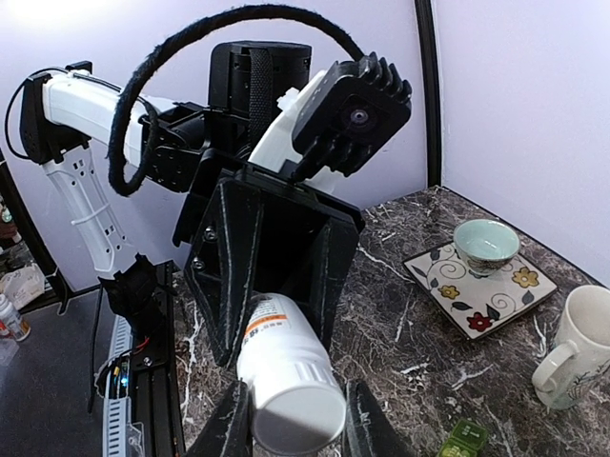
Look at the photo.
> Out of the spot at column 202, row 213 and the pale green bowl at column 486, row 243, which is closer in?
the spot at column 202, row 213
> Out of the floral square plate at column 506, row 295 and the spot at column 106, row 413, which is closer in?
the spot at column 106, row 413
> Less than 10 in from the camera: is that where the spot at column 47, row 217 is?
no
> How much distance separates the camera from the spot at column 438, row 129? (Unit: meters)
0.778 m
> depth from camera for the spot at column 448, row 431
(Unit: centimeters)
30.1 cm
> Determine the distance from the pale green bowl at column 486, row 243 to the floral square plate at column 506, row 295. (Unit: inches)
4.1 in
